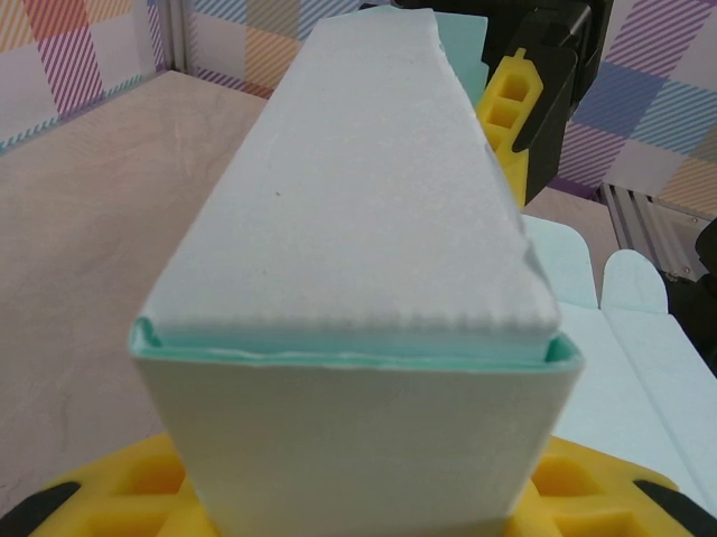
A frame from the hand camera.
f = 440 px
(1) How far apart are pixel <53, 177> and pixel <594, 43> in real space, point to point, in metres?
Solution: 0.503 metres
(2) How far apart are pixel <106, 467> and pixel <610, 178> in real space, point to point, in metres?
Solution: 0.788 metres
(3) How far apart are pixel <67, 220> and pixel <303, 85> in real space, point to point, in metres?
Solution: 0.420 metres
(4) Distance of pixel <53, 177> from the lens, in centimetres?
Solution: 46.1 centimetres
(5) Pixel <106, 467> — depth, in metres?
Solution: 0.065 metres
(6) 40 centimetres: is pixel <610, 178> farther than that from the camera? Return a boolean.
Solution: True
